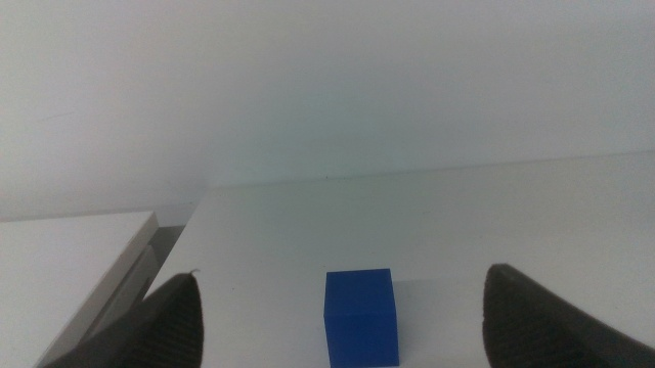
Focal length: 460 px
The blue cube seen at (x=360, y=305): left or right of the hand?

right

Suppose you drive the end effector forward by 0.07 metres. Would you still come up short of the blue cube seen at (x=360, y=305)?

yes

